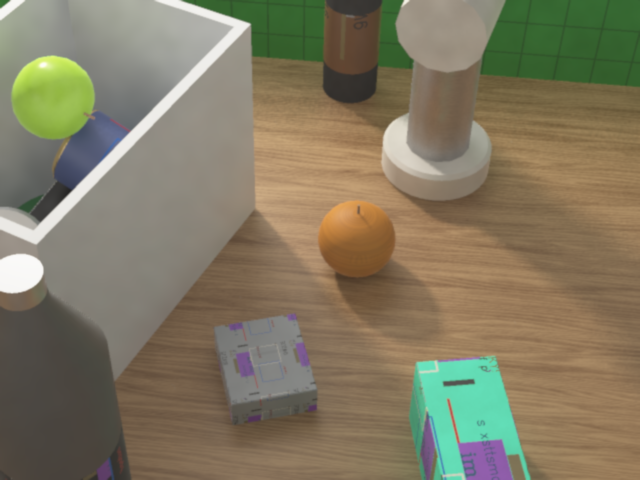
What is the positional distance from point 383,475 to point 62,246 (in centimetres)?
31.8

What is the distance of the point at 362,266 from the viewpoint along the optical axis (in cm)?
105.5

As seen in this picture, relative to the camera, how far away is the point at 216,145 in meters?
1.020

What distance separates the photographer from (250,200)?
1.135m

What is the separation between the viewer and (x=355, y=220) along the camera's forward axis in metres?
1.051

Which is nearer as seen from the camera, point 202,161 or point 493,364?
point 493,364

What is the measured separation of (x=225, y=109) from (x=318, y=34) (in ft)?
1.786

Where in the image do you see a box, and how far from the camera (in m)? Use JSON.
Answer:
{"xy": [265, 369], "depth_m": 0.976}

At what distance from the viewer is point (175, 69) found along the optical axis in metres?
1.064

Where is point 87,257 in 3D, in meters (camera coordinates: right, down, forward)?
(-0.177, 0.013, 0.881)

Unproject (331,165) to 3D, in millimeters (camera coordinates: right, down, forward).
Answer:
(12, -77, 1200)

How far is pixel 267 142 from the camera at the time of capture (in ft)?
4.013

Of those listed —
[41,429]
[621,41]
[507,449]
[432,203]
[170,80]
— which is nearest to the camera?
[41,429]

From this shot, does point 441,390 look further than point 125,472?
Yes

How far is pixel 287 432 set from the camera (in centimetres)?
96.7

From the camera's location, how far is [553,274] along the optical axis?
3.606 ft

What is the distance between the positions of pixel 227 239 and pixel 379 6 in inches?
11.66

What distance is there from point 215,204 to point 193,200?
4.8cm
